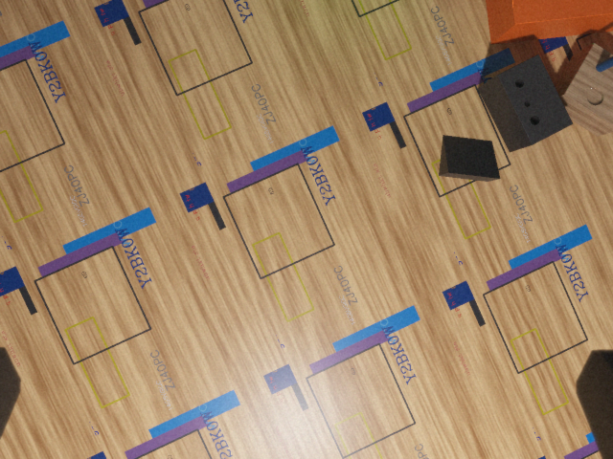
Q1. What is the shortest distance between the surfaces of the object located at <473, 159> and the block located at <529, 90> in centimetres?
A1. Around 1.1 cm.

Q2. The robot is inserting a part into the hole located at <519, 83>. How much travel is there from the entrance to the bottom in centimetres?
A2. Around 1.0 cm.

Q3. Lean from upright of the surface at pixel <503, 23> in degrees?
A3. Around 0°.

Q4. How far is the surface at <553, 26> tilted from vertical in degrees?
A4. Around 0°.

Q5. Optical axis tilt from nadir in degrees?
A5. Around 4°.

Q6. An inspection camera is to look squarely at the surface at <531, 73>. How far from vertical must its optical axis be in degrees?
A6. Around 0°.

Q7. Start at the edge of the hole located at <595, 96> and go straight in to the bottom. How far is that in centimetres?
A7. Around 0.4 cm.

